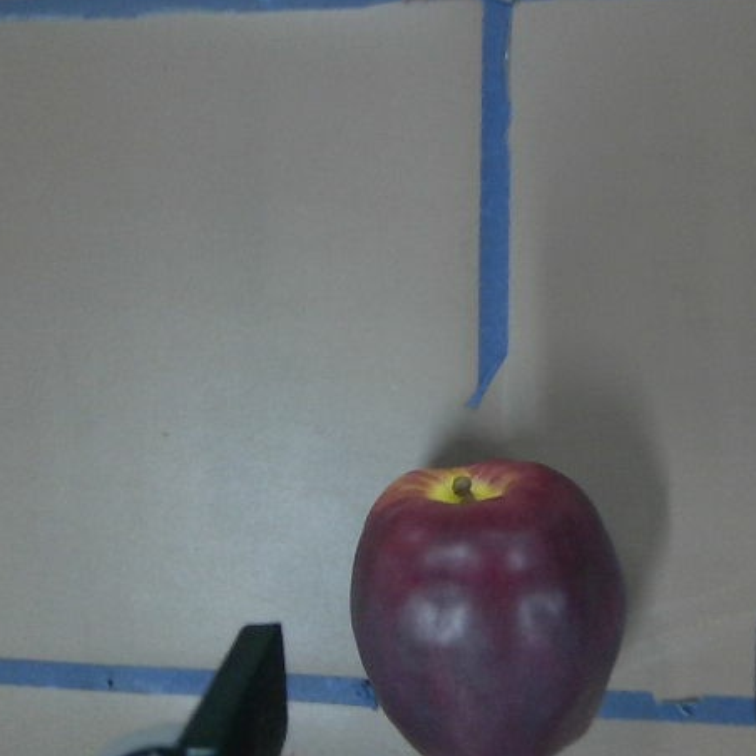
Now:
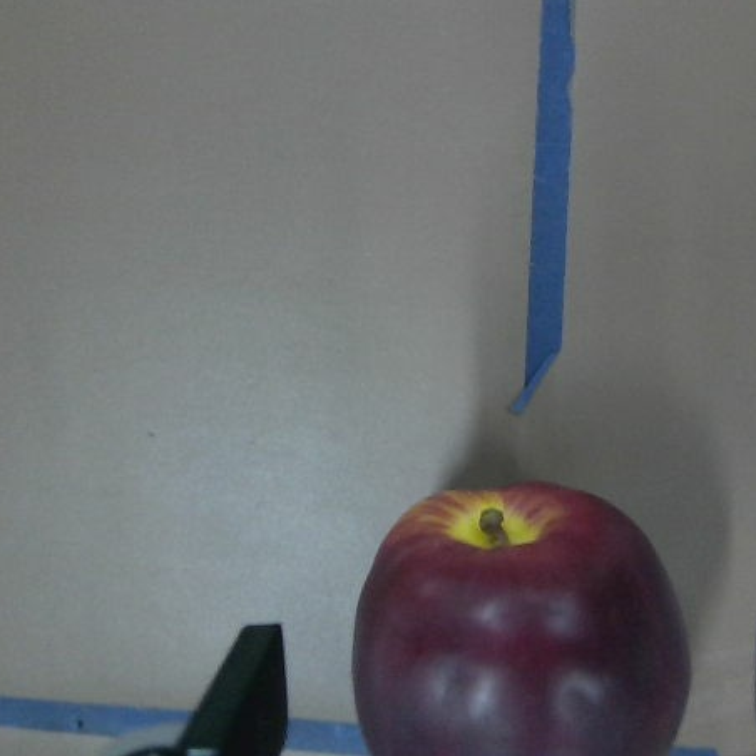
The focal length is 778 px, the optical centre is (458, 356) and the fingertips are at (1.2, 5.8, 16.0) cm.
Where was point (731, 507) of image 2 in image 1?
[668, 481]
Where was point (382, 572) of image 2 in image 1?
[375, 528]
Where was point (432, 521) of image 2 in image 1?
[412, 488]
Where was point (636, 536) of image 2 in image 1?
[580, 494]
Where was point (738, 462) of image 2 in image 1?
[665, 445]
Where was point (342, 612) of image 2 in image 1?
[330, 581]
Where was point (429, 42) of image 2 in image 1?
[387, 101]
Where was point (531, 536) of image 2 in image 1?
[496, 494]
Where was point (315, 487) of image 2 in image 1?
[304, 475]
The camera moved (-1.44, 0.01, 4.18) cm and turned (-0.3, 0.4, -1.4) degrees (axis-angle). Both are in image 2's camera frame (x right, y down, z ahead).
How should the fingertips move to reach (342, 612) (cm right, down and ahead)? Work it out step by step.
Match in image 1: (330, 581)
Lens distortion: small
Without the rotation = (330, 581) rotated by (0.3, -0.4, 1.4) degrees = (319, 574)
Shift in y = 574 - 612 = -38 px
Pixels from centre = 574 - 356 = 218 px
Depth = (focal length * move down - pixels from centre * move ahead) / shift = (778 * 0.01 - 218 * 4.18) / (-38) = (7.78 - 911.24) / (-38) = -903.46 / (-38) = 23.8 cm
Right of the camera = (x - centre x) * depth / focal length = (342 - 458) * 23.8 / 778 = -3.5 cm
Down from the camera = (y - centre y) * depth / focal length = (612 - 356) * 23.8 / 778 = 7.8 cm
Offset = (right, down, depth) - fingertips = (-3.5, 7.8, 23.8) - (1.2, 5.8, 16.0) = (-4.7, 2.0, 7.8) cm
Between the fingers? no
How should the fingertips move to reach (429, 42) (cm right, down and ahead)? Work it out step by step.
Match in image 1: (387, 101)
Lens distortion: small
Without the rotation = (387, 101) rotated by (0.3, -0.4, 1.4) degrees = (388, 95)
Shift in y = 95 - 42 = 53 px
Pixels from centre = 95 - 356 = -261 px
Depth = (focal length * move down - pixels from centre * move ahead) / shift = (778 * 0.01 - (-261) * 4.18) / 53 = (7.78 - (-1090.98)) / 53 = 1098.76 / 53 = 20.7 cm
Right of the camera = (x - centre x) * depth / focal length = (429 - 458) * 20.7 / 778 = -0.8 cm
Down from the camera = (y - centre y) * depth / focal length = (42 - 356) * 20.7 / 778 = -8.4 cm
Offset = (right, down, depth) - fingertips = (-0.8, -8.4, 20.7) - (1.2, 5.8, 16.0) = (-2.0, -14.2, 4.7) cm
Between the fingers? no
